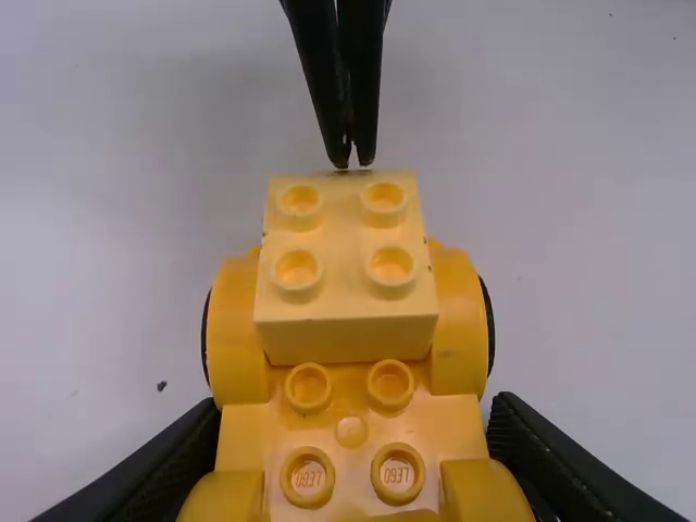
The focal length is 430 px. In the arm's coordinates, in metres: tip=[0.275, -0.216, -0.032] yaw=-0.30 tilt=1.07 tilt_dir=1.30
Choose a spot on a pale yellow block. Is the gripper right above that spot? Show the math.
Pale yellow block: at (346, 256)
Spot straight below the gripper: (359, 419)
Gap right in the picture ≈ 0.000 m
Gap up in the picture ≈ 0.022 m
Picture right, in the arm's axes = (cos(yaw), sin(yaw)) = (cos(-0.30), sin(-0.30)) = (0.955, -0.296)
Picture up, in the arm's axes = (-sin(yaw), cos(yaw)) = (0.296, 0.955)
Move = gap right * picture right + gap up * picture up = 0.000 * (0.955, -0.296) + 0.022 * (0.296, 0.955) = (0.007, 0.021) m
Goal = tip + move = (0.275, -0.216) + (0.007, 0.021) = (0.282, -0.195) m
Distance to move = sqrt(0.007^2 + 0.021^2) = 0.022 m
Lined up (within 0.02 m)? 0.022 >= 0.02, so no
